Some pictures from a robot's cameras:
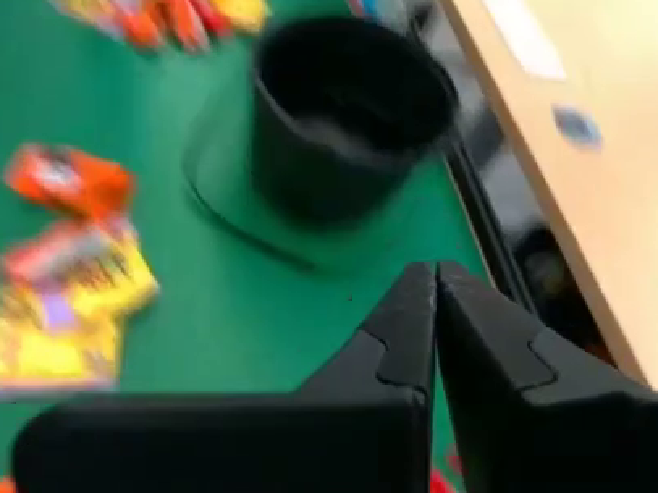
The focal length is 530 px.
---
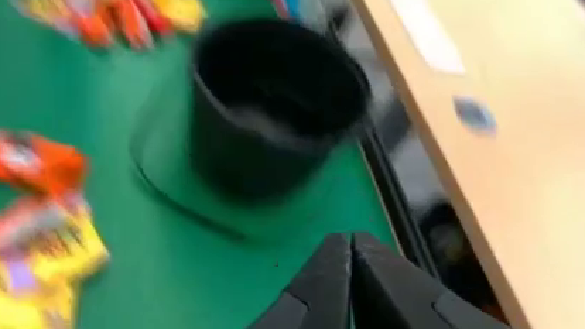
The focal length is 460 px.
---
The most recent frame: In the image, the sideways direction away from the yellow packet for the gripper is right.
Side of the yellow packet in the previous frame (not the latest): left.
